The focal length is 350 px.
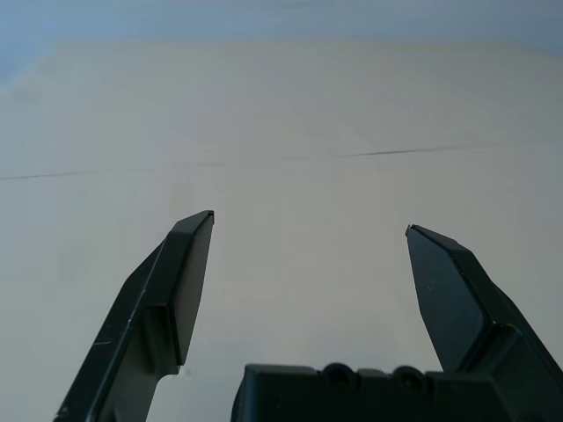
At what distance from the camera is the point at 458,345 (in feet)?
0.294

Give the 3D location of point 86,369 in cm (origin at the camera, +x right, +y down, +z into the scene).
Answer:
(-3.5, 2.8, 6.2)

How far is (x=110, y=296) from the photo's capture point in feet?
0.770

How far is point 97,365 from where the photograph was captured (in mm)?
63

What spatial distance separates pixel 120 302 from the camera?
7.7 centimetres

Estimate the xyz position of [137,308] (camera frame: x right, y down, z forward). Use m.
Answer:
(-0.031, 0.021, 0.076)

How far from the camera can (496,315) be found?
0.262ft

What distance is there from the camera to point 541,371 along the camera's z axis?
7.0 cm

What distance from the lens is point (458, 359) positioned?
89mm

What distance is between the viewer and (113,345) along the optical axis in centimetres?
6.7

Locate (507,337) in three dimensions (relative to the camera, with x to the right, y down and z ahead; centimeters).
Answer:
(5.1, 2.8, 7.8)

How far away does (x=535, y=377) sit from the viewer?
7.1 cm

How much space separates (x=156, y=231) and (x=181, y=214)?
2.6 cm
